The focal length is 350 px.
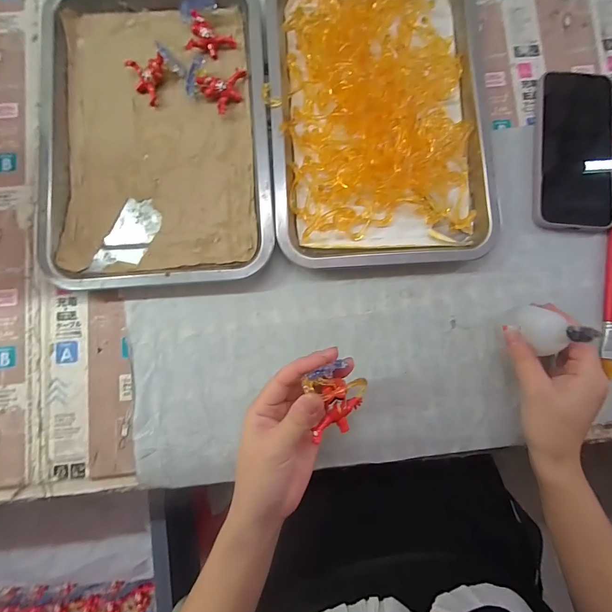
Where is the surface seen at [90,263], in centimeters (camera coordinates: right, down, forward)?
(-20.3, -4.1, 34.2)

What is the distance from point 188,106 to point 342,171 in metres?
0.174

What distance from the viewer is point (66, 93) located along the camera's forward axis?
0.356 meters

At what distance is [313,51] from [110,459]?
1.410ft

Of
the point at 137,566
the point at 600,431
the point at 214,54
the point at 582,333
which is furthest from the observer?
the point at 137,566

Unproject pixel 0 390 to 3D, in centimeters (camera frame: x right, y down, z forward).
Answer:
(-27.6, 7.7, 33.5)

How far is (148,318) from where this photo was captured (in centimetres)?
33.7

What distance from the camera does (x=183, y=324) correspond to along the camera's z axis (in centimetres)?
33.4

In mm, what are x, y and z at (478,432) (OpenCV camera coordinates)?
(163, 117, 316)

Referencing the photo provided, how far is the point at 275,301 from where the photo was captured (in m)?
0.335

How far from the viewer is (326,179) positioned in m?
0.336

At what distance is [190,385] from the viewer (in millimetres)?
330

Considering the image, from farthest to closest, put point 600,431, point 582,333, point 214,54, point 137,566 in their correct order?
point 137,566
point 214,54
point 600,431
point 582,333

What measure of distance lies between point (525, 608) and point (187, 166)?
19.54 inches

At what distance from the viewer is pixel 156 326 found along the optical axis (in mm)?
336

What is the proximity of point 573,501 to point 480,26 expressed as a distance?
46.1 cm

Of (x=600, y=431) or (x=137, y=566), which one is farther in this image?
(x=137, y=566)

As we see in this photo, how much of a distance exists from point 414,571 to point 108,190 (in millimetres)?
470

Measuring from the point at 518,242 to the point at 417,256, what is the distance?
0.106 m

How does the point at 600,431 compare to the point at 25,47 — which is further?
the point at 25,47

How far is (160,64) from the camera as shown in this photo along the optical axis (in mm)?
346

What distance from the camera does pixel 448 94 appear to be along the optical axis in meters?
0.347

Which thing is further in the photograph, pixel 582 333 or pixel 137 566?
pixel 137 566
